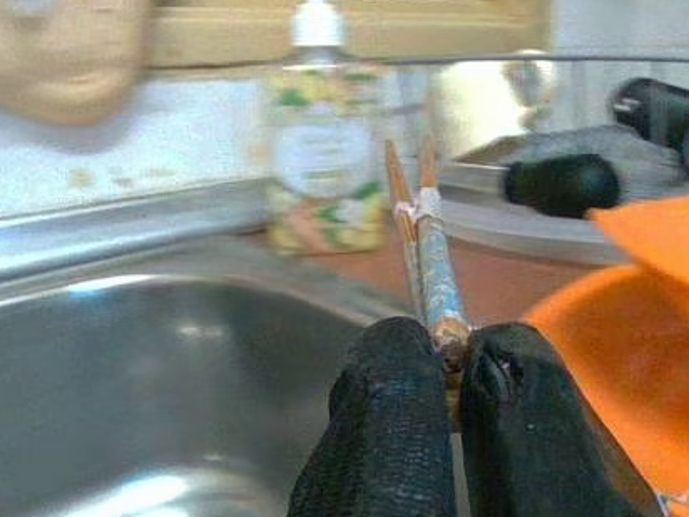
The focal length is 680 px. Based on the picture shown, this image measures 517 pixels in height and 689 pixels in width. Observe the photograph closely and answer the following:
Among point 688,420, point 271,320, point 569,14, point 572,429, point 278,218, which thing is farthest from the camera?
point 569,14

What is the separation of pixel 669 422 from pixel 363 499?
0.585 ft

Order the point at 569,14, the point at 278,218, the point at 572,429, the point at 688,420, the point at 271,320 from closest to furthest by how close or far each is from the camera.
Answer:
the point at 572,429 → the point at 688,420 → the point at 271,320 → the point at 278,218 → the point at 569,14

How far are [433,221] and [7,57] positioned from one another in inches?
13.46

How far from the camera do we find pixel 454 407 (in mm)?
94

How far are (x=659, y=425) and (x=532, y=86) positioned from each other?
0.37m

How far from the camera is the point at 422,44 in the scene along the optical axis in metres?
0.64

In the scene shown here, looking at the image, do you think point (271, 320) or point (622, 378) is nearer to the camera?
point (622, 378)

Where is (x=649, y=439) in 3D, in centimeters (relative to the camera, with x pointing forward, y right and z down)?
(19.5, 9.1, 5.4)

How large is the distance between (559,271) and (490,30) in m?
0.37

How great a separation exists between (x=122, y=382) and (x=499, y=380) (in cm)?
36.0

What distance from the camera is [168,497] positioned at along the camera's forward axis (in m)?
0.42

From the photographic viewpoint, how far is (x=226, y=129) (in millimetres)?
529

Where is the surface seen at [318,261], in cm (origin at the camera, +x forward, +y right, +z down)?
(44.0, -1.6, 0.3)

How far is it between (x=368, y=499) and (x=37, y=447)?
375mm

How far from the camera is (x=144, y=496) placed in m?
0.41

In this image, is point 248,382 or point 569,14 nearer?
point 248,382

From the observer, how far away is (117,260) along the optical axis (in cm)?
43.0

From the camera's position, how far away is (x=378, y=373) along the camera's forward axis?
0.08m

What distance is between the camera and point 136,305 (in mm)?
400

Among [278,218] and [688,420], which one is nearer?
[688,420]

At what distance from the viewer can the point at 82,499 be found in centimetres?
40.1

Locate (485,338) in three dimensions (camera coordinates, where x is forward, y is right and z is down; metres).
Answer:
(0.089, 0.019, 0.011)
